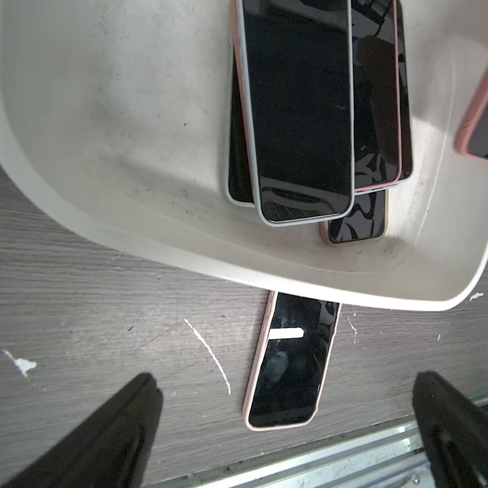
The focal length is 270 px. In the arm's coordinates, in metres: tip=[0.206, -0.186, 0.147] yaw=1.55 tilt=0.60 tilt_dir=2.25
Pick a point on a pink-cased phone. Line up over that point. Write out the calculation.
Pink-cased phone: pixel (273, 303)
Spot straight below the gripper: (200, 290)
Error right in the image: about 0.061 m
Error up in the image: about -0.019 m
Image right, in the arm's axes = (cos(yaw), sin(yaw)) = (cos(1.55), sin(1.55)) = (0.021, 1.000)
Image up, in the arm's axes = (-sin(yaw), cos(yaw)) = (-1.000, 0.021)
Move = error right * image right + error up * image up = 0.061 * (0.021, 1.000) + (-0.019) * (-1.000, 0.021) = (0.020, 0.061) m
Goal = tip + move = (0.206, -0.186) + (0.020, 0.061) = (0.226, -0.125) m
Distance to move = sqrt(0.020^2 + 0.061^2) = 0.064 m
Lined up before the move (within 0.02 m)? 0.064 >= 0.02, so no
